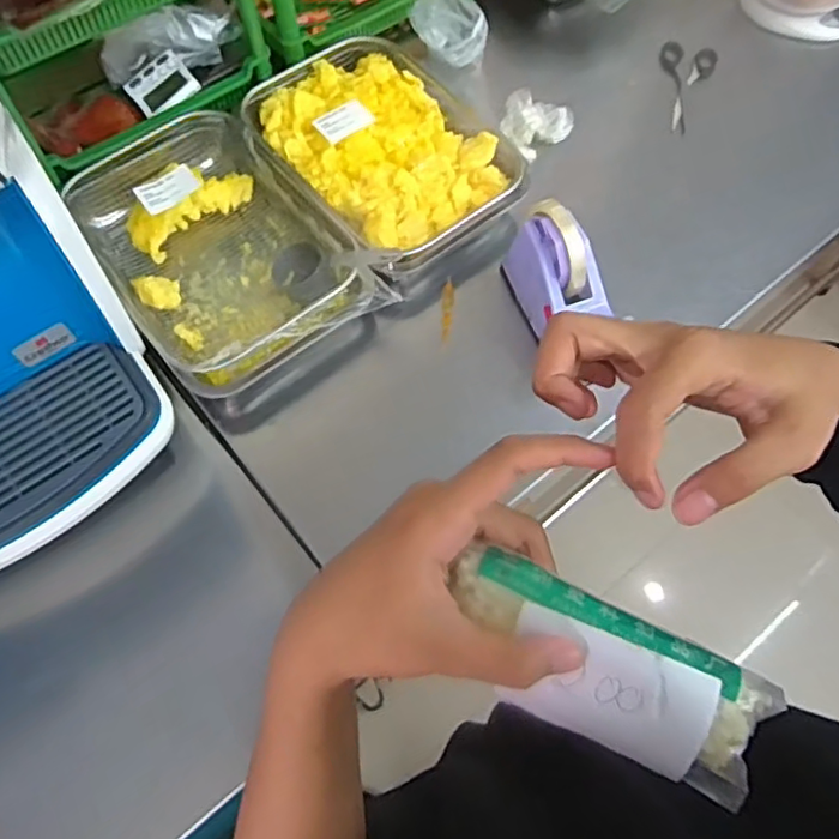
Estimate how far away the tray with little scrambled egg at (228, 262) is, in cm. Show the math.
Opposite edges: (153, 132), (290, 356)
True size ≈ 26.9 cm
Size in pixels = √((290 − 153)² + (356 − 132)²) = 263 px
Focal length ≈ 690 px
Distance from the camera = focal length × true size ÷ size in pixels = 690 × 26.9 ÷ 263 = 70.6 cm
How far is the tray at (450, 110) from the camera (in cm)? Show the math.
Opposite edges: (289, 67), (473, 237)
True size ≈ 27.5 cm
Size in pixels = √((473 − 289)² + (237 − 67)²) = 251 px
Distance from the camera = focal length × true size ÷ size in pixels = 690 × 27.5 ÷ 251 = 75.6 cm
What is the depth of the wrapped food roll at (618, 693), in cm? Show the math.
Opposite edges: (449, 588), (750, 739)
True size ≈ 13.5 cm
Size in pixels = √((750 − 449)² + (739 − 588)²) = 337 px
Distance from the camera = focal length × true size ÷ size in pixels = 690 × 13.5 ÷ 337 = 27.6 cm
